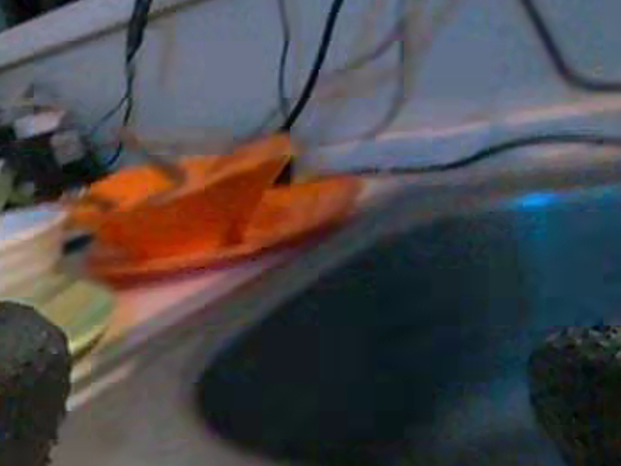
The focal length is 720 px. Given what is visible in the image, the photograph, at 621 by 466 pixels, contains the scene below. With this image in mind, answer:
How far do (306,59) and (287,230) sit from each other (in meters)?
0.198

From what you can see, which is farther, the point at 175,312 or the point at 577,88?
the point at 577,88

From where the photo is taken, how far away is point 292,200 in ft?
1.838

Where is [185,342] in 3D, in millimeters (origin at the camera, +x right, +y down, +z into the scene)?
(-62, 55, 351)

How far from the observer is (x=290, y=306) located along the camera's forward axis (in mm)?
408

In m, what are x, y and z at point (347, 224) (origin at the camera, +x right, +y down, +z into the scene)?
(0.026, -0.005, 0.520)

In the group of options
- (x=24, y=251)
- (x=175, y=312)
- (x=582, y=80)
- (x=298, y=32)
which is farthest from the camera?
(x=298, y=32)

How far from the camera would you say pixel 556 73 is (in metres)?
0.570

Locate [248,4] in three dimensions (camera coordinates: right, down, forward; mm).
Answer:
(-58, -208, 669)

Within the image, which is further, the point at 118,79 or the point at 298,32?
the point at 118,79

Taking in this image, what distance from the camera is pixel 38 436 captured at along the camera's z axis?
83 mm

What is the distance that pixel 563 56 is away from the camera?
1.803 ft

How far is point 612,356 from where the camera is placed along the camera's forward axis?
0.087 meters

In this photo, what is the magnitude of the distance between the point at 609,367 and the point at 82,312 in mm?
347

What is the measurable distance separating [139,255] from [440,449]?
24.8 cm

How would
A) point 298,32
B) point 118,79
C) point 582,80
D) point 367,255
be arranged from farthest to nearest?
point 118,79
point 298,32
point 582,80
point 367,255

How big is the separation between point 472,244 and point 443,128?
0.499 feet

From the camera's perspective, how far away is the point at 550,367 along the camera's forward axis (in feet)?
0.327

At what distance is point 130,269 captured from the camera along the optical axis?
476 mm

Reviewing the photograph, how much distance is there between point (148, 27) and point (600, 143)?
45.9 cm

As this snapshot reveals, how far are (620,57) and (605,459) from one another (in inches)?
19.93

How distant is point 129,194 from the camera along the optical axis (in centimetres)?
57.6
